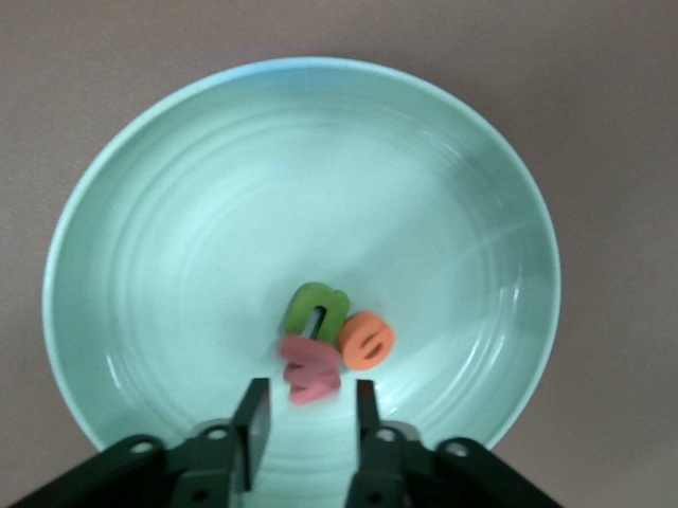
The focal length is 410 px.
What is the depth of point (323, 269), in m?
0.175
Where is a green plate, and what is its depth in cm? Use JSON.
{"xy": [160, 232], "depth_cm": 15.9}
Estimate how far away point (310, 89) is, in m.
0.141
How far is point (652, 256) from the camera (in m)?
0.197
